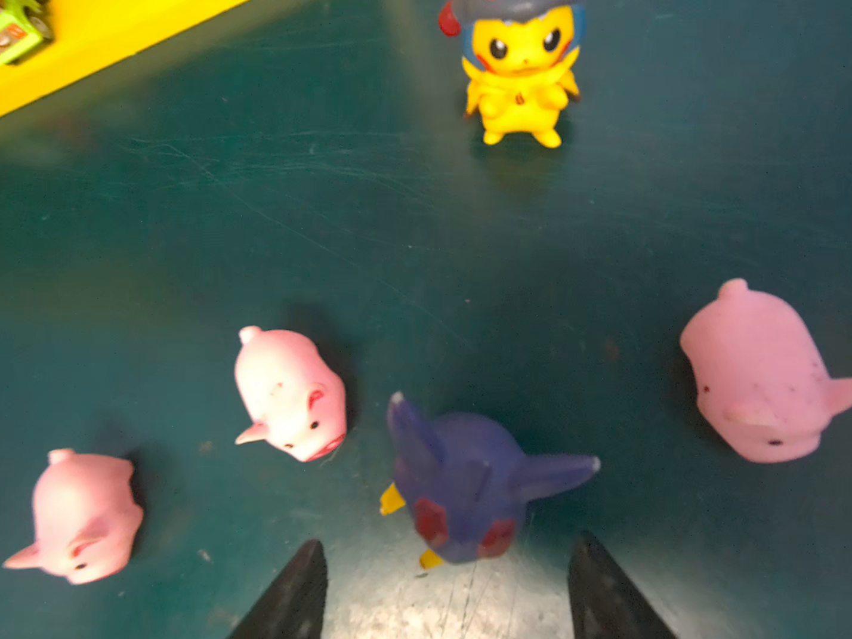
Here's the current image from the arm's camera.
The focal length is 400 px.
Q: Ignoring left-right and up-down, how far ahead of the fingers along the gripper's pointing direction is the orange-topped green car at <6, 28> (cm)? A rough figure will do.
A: 17 cm more.
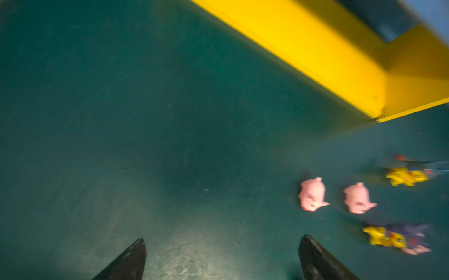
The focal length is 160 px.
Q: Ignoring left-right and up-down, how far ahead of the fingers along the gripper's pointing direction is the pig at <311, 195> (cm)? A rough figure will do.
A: 12 cm more.
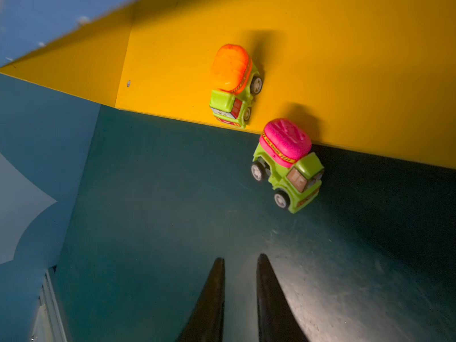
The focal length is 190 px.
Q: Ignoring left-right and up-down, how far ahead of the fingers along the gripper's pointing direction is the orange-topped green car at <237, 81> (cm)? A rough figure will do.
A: 8 cm more.
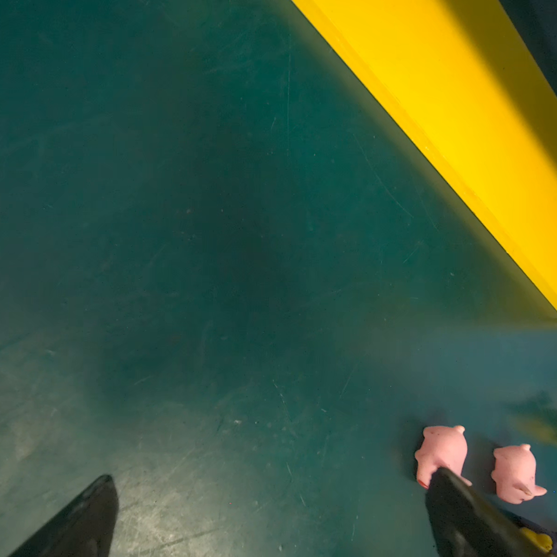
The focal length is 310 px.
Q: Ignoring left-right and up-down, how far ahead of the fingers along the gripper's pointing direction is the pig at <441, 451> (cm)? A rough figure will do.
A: 9 cm more.
